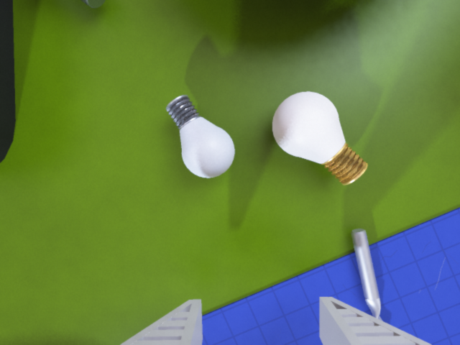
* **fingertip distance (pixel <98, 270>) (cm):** 8.5
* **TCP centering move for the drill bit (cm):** right: 5.1, up: 1.4
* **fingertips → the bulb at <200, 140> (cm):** 7.8
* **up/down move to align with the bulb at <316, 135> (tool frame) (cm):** up: 7.6
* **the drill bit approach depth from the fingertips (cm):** 1.5
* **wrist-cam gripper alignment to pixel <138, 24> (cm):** left: 5.8, up: 13.2
